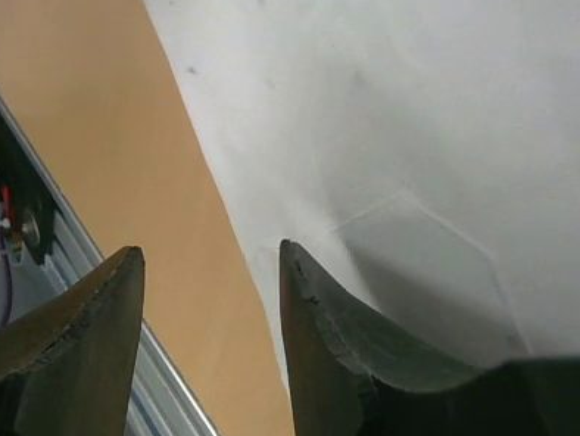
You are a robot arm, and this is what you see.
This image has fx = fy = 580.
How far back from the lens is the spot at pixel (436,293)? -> ~15.4 centimetres.
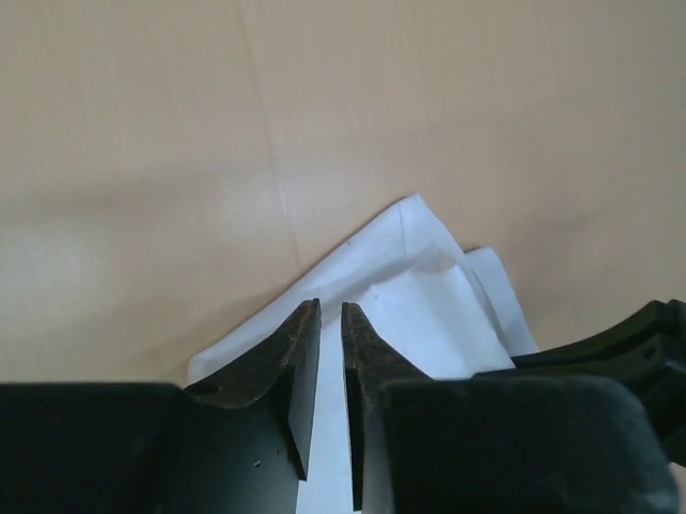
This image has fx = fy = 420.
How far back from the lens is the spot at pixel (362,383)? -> ~7.5 centimetres.
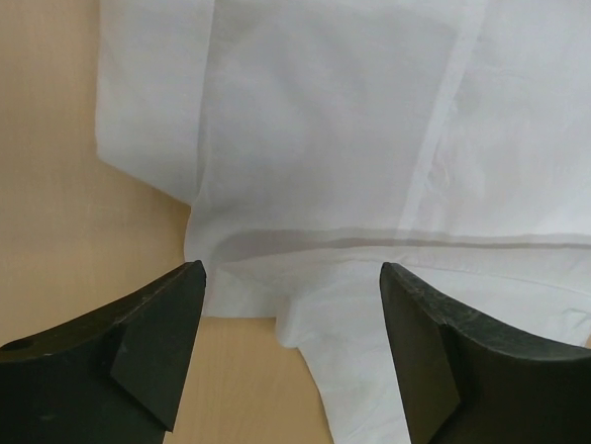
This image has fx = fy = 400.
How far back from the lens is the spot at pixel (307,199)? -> ~18.4 centimetres.
